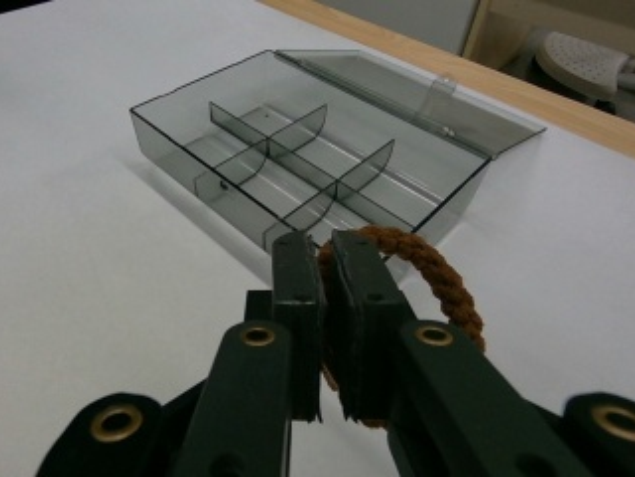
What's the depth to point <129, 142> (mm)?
Maybe 304 mm.
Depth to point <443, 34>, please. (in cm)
Depth: 141.0 cm.
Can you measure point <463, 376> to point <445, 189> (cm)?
Roughly 23.0 cm in a straight line.
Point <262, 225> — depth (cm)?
It's 22.0 cm away.
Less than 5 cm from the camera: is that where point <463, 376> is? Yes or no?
No
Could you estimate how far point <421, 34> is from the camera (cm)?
About 144.9 cm from the camera.
